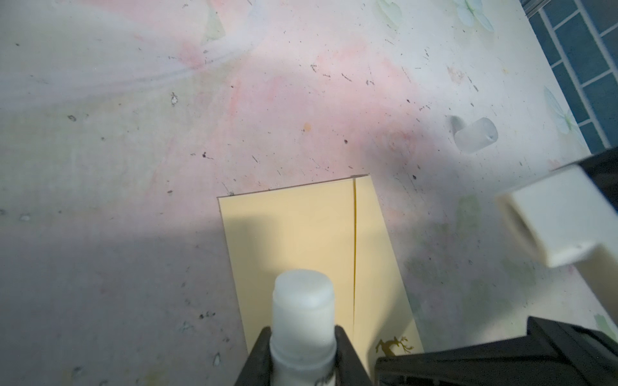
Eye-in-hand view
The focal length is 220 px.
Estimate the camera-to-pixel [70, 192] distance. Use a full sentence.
The depth of pixel [70, 192] is 100 millimetres.

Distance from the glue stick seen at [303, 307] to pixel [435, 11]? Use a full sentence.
In the real scene, pixel [435, 11] and the glue stick seen at [303, 307] are separated by 382 millimetres, point to point.

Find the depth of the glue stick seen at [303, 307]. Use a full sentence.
Measured from the camera, the glue stick seen at [303, 307] is 69 millimetres away.

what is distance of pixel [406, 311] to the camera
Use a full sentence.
The distance from the camera to pixel [406, 311] is 149 millimetres.

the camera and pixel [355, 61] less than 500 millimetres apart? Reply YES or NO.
YES.

